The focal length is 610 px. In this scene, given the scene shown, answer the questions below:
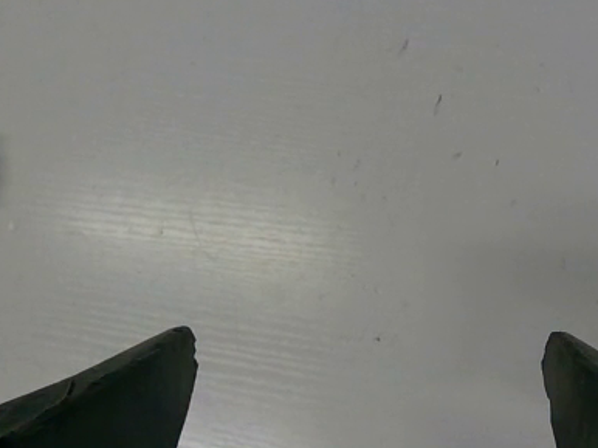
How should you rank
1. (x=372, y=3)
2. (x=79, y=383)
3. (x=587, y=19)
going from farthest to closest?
(x=372, y=3)
(x=587, y=19)
(x=79, y=383)

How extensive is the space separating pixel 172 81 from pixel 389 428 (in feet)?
0.713

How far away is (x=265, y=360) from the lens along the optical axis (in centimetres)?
30.7

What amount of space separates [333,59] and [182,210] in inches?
4.42

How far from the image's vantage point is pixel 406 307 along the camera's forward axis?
292 millimetres

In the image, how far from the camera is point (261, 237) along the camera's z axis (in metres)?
0.319

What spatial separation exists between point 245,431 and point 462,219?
150mm

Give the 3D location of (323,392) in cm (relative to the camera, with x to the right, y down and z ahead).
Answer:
(1.2, 8.3, 29.6)

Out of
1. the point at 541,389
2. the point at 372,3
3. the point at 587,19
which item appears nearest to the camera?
the point at 541,389

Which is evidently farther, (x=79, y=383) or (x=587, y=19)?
(x=587, y=19)

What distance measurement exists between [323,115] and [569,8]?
0.136 meters

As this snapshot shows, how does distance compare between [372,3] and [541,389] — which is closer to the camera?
[541,389]

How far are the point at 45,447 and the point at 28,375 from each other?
0.277m

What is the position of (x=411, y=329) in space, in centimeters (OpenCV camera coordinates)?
(5.5, 5.1, 28.9)

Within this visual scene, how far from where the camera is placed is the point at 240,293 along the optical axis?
31.7 cm

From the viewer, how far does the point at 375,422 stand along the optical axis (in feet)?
0.938

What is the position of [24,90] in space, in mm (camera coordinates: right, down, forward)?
(-154, -74, 375)

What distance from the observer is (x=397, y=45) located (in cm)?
31.9

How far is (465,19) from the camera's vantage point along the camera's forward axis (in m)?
0.311

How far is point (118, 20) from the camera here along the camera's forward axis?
1.203ft

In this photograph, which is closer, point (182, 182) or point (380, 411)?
point (380, 411)

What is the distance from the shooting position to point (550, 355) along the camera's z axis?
13.4 cm

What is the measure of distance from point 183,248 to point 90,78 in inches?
4.50
